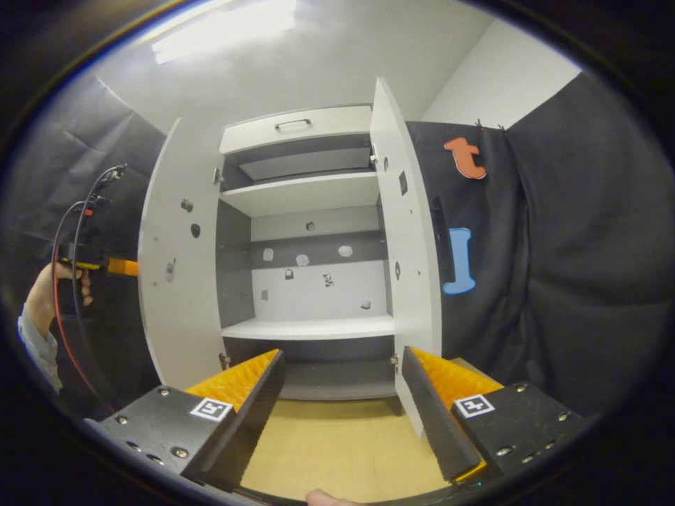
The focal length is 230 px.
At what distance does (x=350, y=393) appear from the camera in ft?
1.82

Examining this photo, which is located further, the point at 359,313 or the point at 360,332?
the point at 359,313

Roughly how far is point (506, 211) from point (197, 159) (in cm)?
118.4

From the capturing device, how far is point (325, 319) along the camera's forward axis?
826 mm

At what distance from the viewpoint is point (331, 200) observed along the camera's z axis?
75.9 centimetres

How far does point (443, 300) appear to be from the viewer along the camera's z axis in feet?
2.83

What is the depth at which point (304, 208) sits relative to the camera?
819 millimetres

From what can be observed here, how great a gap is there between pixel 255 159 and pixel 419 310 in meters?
0.69

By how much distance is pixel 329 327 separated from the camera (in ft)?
2.03

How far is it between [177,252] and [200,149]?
1.065 ft

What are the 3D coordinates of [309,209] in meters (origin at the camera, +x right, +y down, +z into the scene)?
(-0.105, -0.189, 0.833)

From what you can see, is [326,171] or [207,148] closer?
[207,148]

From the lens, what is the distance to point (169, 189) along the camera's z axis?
14.80 inches

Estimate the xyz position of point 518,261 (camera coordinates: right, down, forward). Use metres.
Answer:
(0.820, 0.035, 0.779)

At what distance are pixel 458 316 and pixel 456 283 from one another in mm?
171

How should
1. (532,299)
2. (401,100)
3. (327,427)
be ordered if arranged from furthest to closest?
(401,100)
(532,299)
(327,427)

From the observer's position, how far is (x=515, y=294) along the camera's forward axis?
30.76 inches

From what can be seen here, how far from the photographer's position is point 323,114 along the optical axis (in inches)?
22.42

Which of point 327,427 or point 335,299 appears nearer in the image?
point 327,427

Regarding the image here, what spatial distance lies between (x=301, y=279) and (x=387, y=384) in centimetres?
53.2

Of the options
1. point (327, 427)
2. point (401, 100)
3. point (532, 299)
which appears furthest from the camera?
point (401, 100)

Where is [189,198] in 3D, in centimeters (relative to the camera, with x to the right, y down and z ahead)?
(-36.7, -15.5, 45.7)

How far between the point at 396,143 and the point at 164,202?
1.567 feet
